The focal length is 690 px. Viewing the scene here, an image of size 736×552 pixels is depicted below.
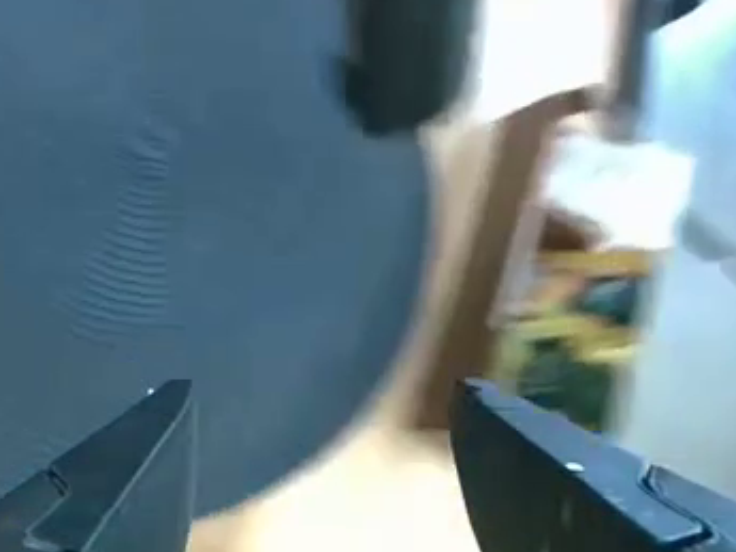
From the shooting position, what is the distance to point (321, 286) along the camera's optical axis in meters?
0.39

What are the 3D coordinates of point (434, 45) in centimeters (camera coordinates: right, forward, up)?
(1.4, 15.3, 4.9)

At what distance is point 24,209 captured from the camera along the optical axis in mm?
297

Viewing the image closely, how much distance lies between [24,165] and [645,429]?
6.509 ft

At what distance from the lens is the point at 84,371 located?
0.988 ft

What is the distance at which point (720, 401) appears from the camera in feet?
7.33

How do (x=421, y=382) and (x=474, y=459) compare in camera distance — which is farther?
(x=421, y=382)

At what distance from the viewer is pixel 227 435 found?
1.114 feet

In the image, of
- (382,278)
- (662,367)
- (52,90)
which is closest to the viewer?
(52,90)

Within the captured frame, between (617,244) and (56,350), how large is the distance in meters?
0.34

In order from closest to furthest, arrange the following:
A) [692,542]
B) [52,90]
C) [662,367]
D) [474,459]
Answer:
1. [692,542]
2. [474,459]
3. [52,90]
4. [662,367]

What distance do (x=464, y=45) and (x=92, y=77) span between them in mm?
236

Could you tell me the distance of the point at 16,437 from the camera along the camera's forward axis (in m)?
0.28

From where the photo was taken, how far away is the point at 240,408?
346 mm

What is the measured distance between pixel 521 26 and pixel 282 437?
36.5 centimetres

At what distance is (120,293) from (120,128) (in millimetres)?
82

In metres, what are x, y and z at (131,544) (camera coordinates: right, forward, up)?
(-0.024, 0.067, -0.027)

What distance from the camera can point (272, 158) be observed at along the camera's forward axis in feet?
1.26

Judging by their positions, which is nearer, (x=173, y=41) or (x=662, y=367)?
(x=173, y=41)

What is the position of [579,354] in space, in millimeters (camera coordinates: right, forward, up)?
(114, 399, -44)

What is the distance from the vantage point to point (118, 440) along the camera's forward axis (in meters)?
0.08

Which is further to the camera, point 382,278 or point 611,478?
point 382,278

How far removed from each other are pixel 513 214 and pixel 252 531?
0.25 metres
